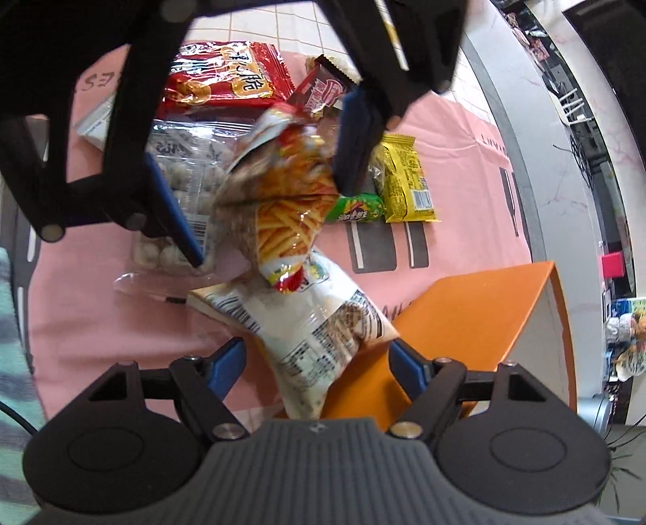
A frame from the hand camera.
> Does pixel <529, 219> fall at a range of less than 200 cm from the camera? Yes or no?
yes
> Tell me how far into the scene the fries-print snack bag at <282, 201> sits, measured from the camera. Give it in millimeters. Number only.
125
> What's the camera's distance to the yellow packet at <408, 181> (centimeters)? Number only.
24.1
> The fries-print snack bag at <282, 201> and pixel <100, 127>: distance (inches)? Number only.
5.7
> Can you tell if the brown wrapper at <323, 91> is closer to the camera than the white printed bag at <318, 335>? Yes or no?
no
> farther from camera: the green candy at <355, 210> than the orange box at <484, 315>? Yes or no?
yes
